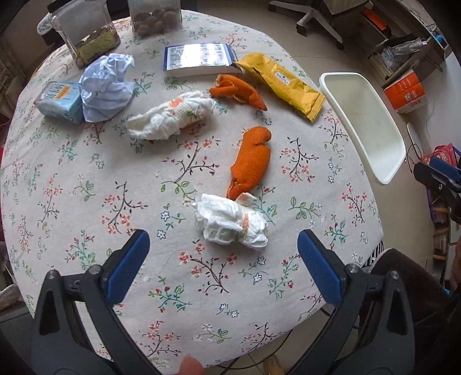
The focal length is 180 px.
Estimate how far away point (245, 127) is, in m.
0.19
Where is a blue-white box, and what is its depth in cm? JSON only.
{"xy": [199, 58], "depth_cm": 19.0}
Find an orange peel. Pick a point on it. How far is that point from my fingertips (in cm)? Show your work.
Where the fingertips would meet: pixel (222, 227), depth ≈ 13.1 cm
Orange peel: pixel (252, 160), depth ≈ 16.2 cm
Ahead = object depth - fingertip depth = 16.2 - 13.1 = 3.1 cm
Right of the fingertips ≈ 2.7 cm
Down from the fingertips ≈ -5.4 cm
Distance = √(ahead² + right² + down²) = √(3.1² + 2.7² + (-5.4)²) = 6.8 cm
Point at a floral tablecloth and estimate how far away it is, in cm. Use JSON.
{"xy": [86, 187], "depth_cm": 15.5}
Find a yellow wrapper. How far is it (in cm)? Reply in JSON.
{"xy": [284, 82], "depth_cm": 20.9}
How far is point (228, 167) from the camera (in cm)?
17.8
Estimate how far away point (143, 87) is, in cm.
19.1
